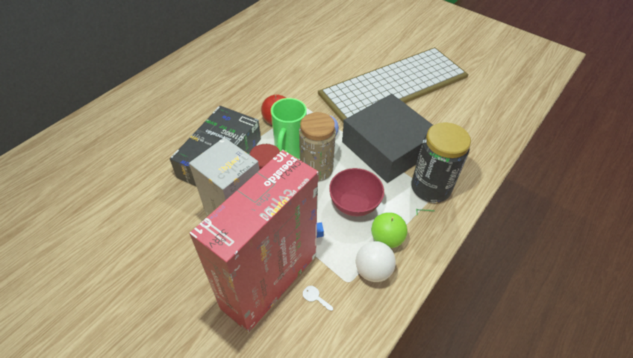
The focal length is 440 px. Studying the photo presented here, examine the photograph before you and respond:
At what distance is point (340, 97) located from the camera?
1.015 m

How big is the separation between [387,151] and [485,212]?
889 mm

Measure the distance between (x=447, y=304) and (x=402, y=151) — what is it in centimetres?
72.2

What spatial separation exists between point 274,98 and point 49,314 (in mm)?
567

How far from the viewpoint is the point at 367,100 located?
3.313 feet

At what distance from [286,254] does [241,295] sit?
94mm

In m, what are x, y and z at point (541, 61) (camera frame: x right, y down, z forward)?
(0.587, -0.307, 1.139)

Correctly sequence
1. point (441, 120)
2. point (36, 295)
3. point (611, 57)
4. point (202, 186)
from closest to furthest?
point (202, 186)
point (36, 295)
point (441, 120)
point (611, 57)

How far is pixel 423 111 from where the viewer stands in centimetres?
101.4

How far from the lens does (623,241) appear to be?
150.9 cm

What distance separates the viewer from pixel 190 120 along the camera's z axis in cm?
98.4

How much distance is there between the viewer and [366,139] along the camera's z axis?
861mm

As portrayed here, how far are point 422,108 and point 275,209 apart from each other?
1.953 ft

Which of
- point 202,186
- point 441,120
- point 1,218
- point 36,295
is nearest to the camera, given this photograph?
point 202,186

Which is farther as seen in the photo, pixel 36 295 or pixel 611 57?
pixel 611 57

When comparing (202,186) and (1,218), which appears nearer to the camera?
(202,186)

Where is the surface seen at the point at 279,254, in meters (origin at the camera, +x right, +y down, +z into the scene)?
(-0.053, 0.109, 0.626)

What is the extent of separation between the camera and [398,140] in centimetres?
85.9

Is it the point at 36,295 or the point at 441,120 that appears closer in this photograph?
the point at 36,295

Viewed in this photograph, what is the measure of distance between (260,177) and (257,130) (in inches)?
13.86

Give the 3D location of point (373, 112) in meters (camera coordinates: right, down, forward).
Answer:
(0.119, -0.137, 0.907)

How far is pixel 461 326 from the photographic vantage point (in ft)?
4.316

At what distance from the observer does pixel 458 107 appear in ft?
3.364
